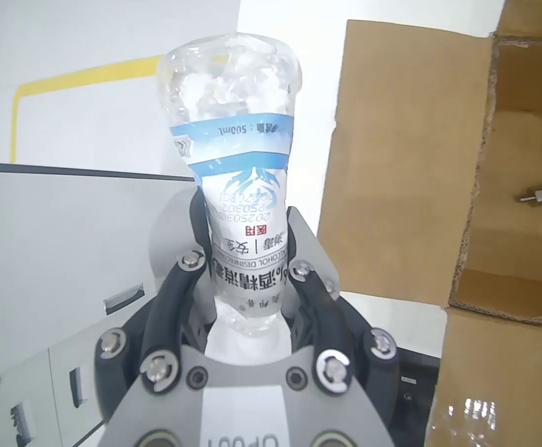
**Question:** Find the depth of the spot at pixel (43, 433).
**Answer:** 19.1 inches

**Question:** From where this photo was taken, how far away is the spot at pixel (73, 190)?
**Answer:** 18.7 inches

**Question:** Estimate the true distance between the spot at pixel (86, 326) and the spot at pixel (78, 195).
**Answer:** 12.2 inches

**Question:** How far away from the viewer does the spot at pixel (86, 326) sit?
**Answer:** 20.7 inches

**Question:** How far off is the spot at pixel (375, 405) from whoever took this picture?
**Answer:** 2.4 inches

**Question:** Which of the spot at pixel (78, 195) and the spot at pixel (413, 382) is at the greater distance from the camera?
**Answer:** The spot at pixel (413, 382)

